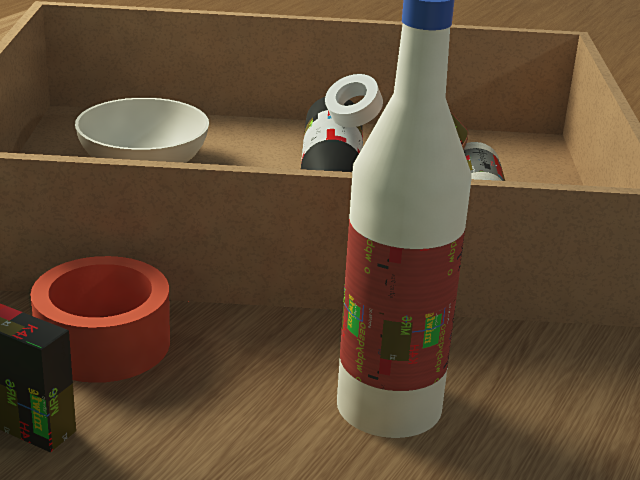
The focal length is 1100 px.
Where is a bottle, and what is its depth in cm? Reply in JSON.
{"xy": [405, 242], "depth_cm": 68.7}
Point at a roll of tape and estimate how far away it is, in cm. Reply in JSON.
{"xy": [107, 296], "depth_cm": 86.8}
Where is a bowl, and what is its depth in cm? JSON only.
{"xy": [142, 130], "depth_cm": 115.5}
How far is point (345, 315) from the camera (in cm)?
74.6
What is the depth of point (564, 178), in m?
1.14
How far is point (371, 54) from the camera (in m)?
1.20
